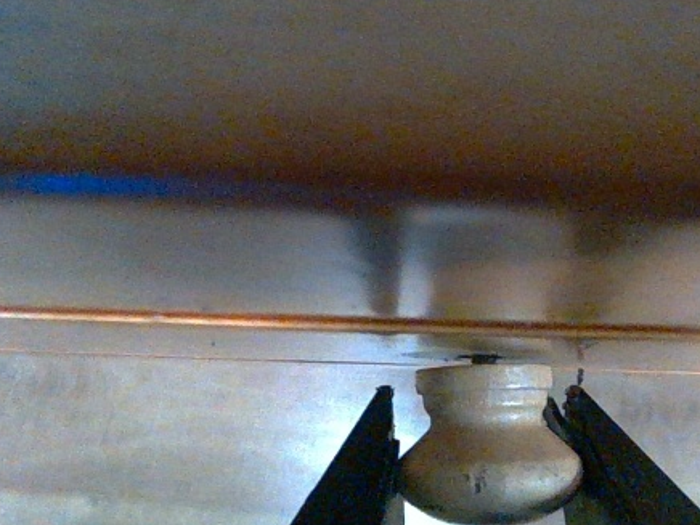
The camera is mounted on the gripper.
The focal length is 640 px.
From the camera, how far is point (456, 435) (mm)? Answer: 79 millimeters
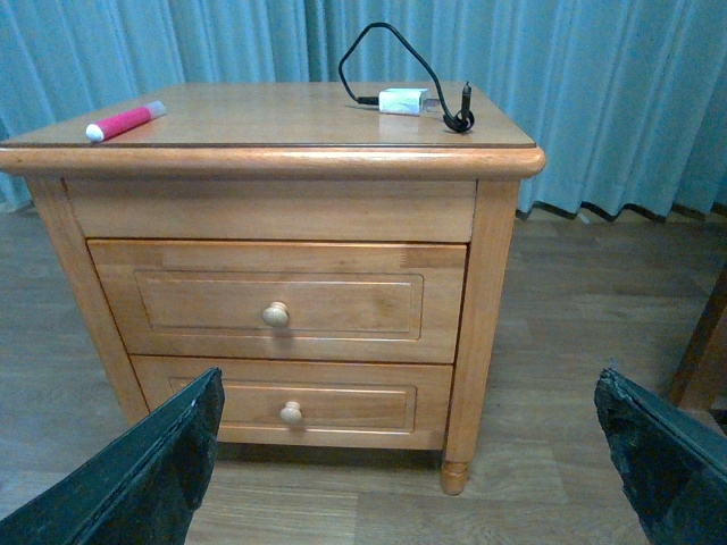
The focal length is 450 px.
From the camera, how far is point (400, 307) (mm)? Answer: 450 millimeters
